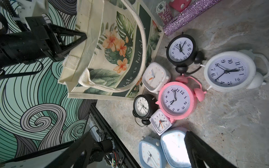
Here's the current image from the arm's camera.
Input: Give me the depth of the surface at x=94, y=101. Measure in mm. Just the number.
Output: 691
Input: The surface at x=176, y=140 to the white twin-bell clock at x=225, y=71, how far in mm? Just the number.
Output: 210
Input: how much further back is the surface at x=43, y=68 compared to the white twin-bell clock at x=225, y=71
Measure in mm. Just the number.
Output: 227
